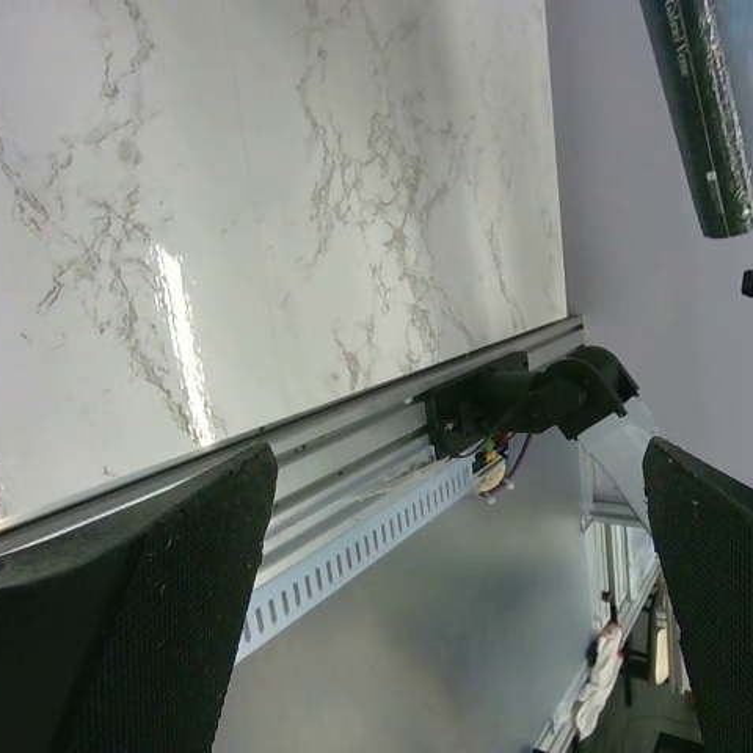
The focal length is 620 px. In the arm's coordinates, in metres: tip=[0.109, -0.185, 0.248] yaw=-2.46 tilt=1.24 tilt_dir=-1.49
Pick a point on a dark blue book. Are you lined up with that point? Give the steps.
Dark blue book: pixel (723, 50)
Where the gripper would land if lowered vertically: (1, 425)
Error right in the image ≈ 0.138 m
Error up in the image ≈ 0.153 m
Image right, in the arm's axes = (cos(yaw), sin(yaw)) = (cos(-2.46), sin(-2.46)) = (-0.777, -0.630)
Image up, in the arm's axes = (-sin(yaw), cos(yaw)) = (0.630, -0.777)
Move = error right × image right + error up × image up = 0.138 × (-0.777, -0.630) + 0.153 × (0.630, -0.777) = (-0.011, -0.206) m
Goal = tip + move = (0.109, -0.185) + (-0.011, -0.206) = (0.098, -0.391) m
Distance to move = √((-0.011)² + (-0.206)²) = 0.206 m
Lined up (within 0.02 m)? 0.206 ≥ 0.02, so no
